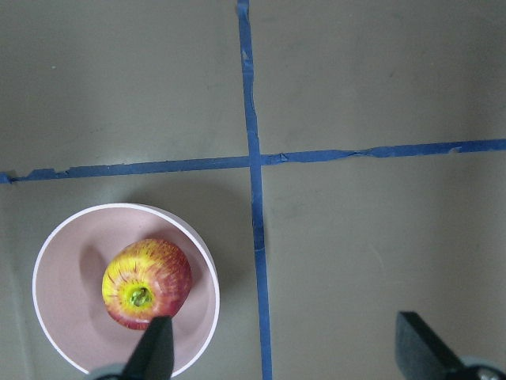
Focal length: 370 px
**How far do the fingertips need to slide left or right to match up with the bowl at (76, 253)?**
left by 0.170m

**With 0.3m more along my pointing direction, would I still be short of the bowl at (76, 253)?**
no

